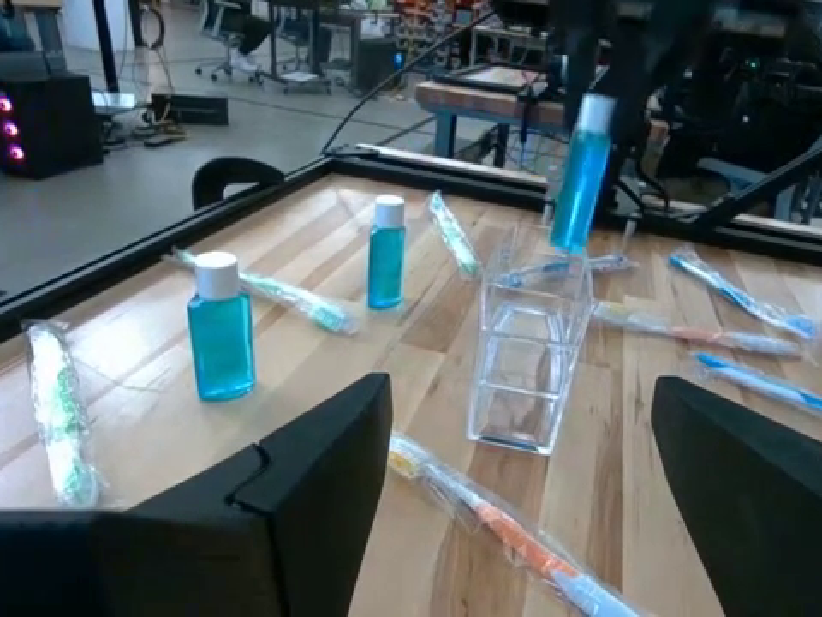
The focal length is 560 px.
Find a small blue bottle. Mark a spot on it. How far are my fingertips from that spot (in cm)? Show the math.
Where the fingertips would meet: pixel (527, 410), depth ≈ 11.0 cm
Small blue bottle: pixel (220, 307), depth ≈ 31.5 cm
Ahead = object depth − fingertip depth = 31.5 − 11.0 = 20.5 cm
Right of the fingertips ≈ -15.6 cm
Down from the fingertips ≈ -2.2 cm
Total distance = √(ahead² + right² + down²) = √(20.5² + (-15.6)² + (-2.2)²) = 25.9 cm
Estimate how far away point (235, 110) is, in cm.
464.8
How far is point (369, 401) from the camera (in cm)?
9.1
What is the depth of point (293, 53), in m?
5.368
